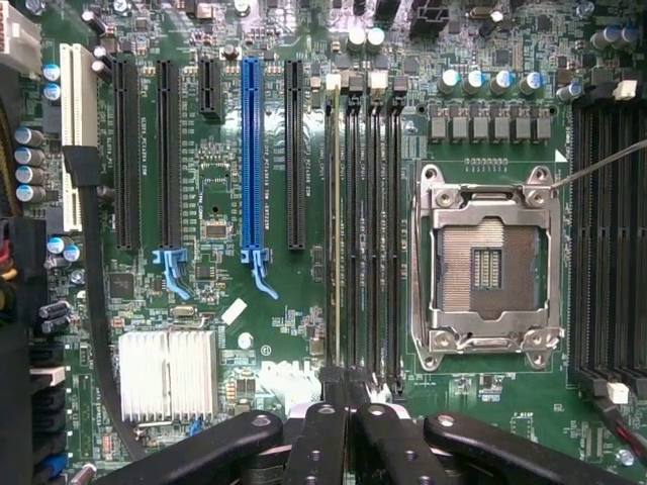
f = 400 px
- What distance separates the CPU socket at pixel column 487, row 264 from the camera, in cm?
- 19.9 cm
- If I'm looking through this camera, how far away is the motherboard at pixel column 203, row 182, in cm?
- 19.7 cm
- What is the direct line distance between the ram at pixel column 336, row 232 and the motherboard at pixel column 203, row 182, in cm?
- 7.0 cm
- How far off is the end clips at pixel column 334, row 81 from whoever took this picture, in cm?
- 17.7 cm
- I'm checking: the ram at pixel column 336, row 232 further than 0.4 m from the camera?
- no
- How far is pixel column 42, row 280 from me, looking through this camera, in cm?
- 19.3 cm
